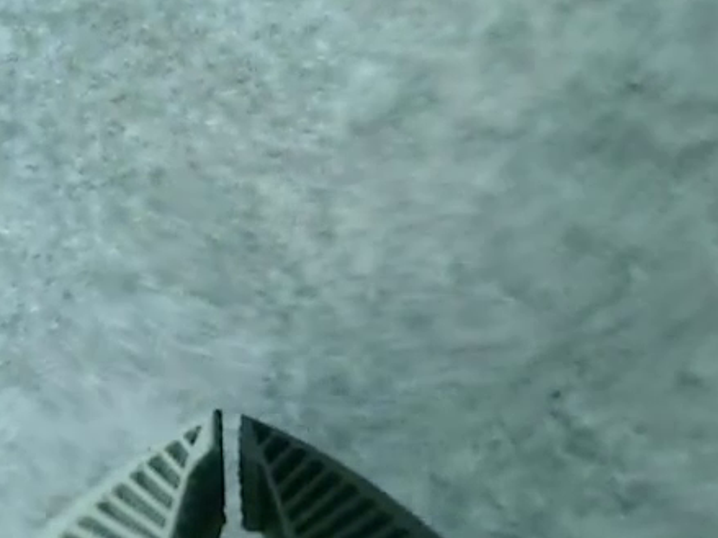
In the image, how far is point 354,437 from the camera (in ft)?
0.431

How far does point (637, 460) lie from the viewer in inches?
5.27

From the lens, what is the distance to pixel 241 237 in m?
0.127

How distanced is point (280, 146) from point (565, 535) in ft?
0.278

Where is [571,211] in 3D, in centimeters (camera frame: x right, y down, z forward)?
(3.6, -0.9, 13.0)

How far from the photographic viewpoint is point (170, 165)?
0.411 ft

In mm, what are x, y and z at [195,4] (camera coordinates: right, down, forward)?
(-27, -44, 124)

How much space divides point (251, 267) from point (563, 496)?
0.224 feet

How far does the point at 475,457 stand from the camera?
133 millimetres

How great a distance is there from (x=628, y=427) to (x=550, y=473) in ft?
0.051

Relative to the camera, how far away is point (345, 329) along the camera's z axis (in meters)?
0.130

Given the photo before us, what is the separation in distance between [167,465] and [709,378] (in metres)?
0.092

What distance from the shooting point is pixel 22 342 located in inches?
4.95

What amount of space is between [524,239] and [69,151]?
7.9 centimetres

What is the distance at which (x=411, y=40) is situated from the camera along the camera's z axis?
0.126 m

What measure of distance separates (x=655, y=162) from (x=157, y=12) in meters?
0.086

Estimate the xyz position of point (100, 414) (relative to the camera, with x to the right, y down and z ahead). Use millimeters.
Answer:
(-46, 26, 128)

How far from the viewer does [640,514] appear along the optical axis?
13.5 cm
